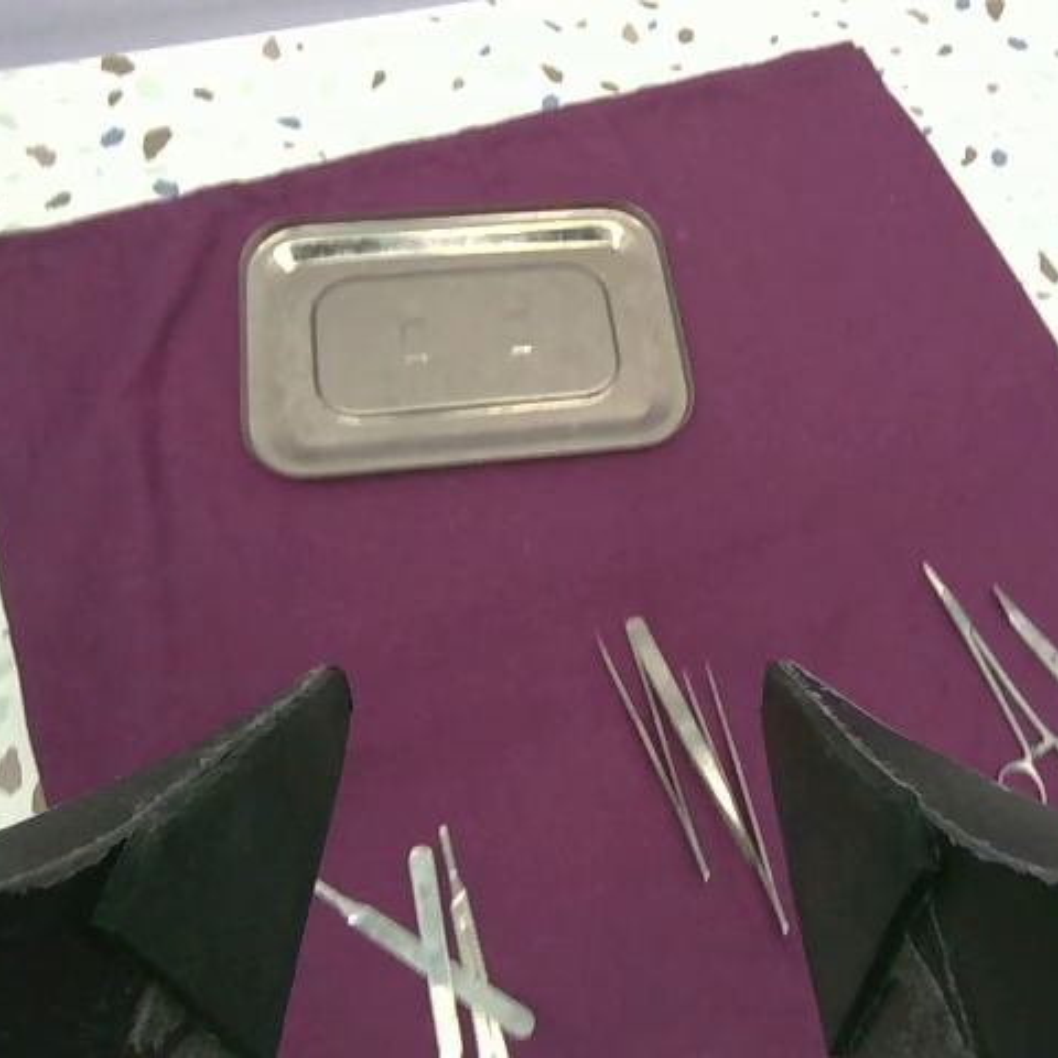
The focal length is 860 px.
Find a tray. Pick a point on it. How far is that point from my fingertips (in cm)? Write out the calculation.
Where the fingertips would meet: at (557, 678), depth ≈ 14.8 cm
Tray: at (411, 342), depth ≈ 48.7 cm
Forward = object depth − fingertip depth = 48.7 − 14.8 = 33.9 cm
Right of the fingertips ≈ -10.2 cm
Down from the fingertips ≈ -13.4 cm
Total distance = √(forward² + right² + down²) = √(33.9² + (-10.2)² + (-13.4)²) = 37.9 cm
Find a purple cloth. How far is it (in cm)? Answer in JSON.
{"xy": [891, 417], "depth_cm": 50.6}
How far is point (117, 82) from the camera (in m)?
0.535
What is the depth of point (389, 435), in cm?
46.5
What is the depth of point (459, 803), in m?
0.407
